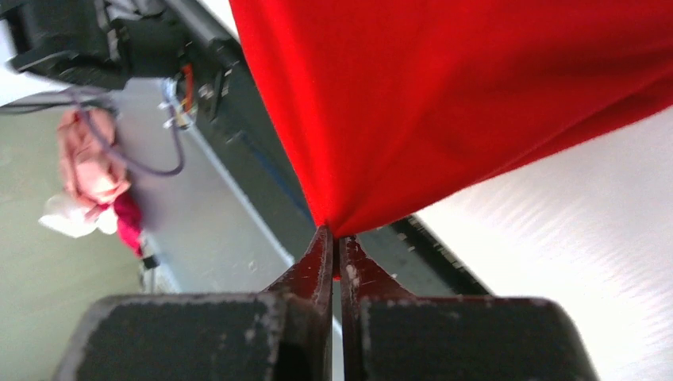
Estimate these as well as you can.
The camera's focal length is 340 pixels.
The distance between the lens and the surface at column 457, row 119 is 6 in.
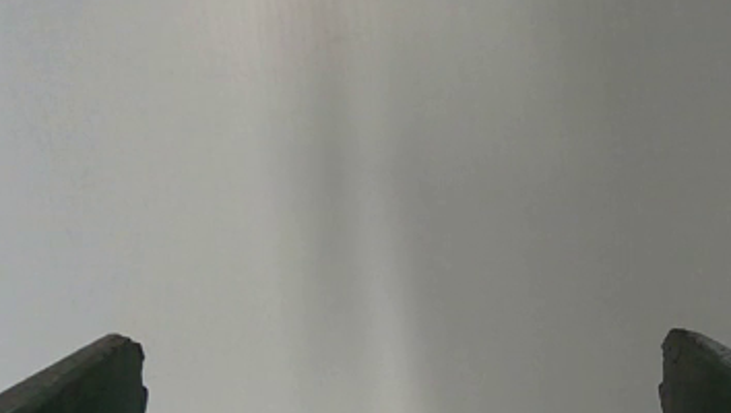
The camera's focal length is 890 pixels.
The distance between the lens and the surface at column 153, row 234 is 11 in.
